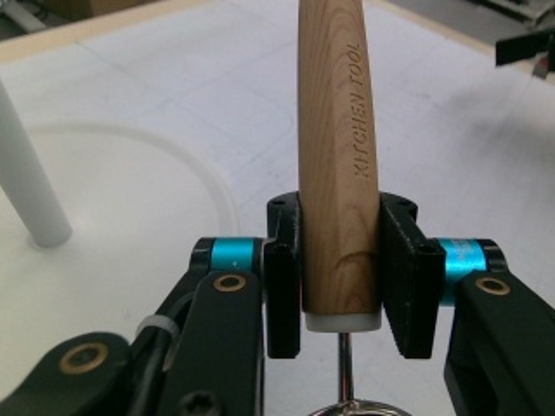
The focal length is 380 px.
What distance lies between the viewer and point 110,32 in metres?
0.399

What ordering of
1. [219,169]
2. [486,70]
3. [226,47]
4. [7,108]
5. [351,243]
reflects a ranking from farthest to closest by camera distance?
[486,70] > [226,47] > [219,169] > [7,108] > [351,243]

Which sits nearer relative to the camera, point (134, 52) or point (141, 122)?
point (141, 122)

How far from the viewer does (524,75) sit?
49.4 cm

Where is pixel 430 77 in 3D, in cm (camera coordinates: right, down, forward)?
(18.6, -15.9, 44.3)

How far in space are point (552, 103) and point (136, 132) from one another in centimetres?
49.0

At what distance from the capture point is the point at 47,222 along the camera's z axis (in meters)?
0.205

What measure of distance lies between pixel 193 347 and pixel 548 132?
48.4 cm

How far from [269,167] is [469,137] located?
21.6cm

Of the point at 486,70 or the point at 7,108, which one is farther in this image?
the point at 486,70

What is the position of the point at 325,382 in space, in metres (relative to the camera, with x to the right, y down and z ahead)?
(0.025, 0.092, 0.197)

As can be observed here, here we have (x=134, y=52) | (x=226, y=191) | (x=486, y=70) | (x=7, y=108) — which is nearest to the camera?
(x=7, y=108)

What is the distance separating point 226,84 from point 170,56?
69mm

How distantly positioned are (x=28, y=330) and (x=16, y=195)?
0.065 m

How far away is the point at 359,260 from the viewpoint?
81 mm

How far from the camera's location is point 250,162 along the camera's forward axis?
29.9 cm

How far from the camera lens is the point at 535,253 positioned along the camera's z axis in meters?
0.277

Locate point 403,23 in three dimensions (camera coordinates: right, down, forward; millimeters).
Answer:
(186, -273, 541)

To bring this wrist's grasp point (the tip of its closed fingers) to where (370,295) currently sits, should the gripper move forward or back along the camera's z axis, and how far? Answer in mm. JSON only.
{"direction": "back", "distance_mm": 32}

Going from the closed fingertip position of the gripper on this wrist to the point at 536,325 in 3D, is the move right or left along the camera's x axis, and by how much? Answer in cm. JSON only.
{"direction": "right", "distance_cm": 2.0}

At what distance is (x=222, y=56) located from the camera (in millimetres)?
400

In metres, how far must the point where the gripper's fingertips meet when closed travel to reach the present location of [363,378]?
0.126

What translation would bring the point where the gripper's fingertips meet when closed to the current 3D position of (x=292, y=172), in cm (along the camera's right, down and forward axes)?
(-0.5, -3.6, 18.6)

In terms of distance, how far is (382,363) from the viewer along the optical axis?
20.7cm

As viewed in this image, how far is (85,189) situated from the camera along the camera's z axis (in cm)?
24.5

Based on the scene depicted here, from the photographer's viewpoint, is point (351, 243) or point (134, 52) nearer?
point (351, 243)
